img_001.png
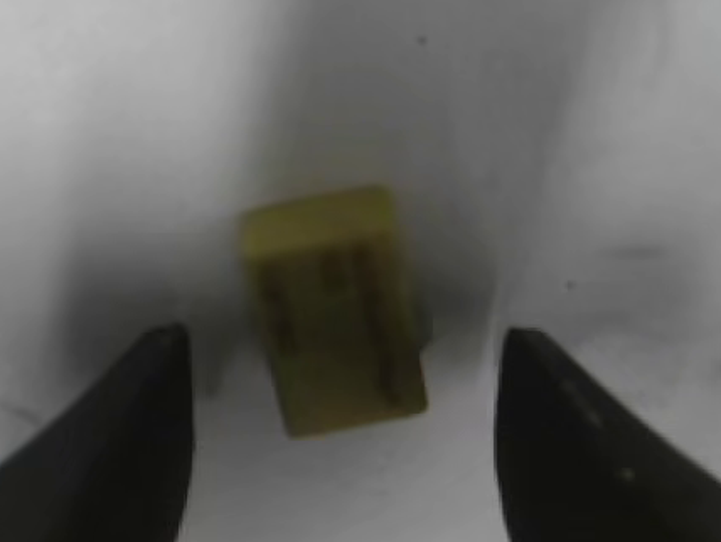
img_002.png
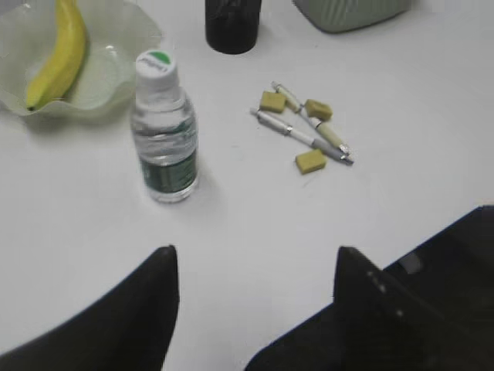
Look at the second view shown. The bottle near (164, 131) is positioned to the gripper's left.
